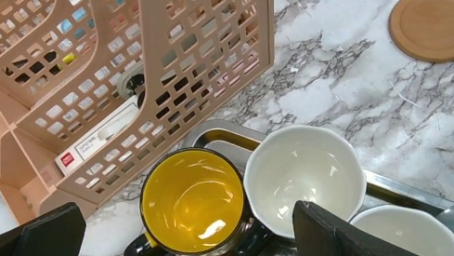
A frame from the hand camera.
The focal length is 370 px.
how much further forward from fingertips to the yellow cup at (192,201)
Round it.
13 cm

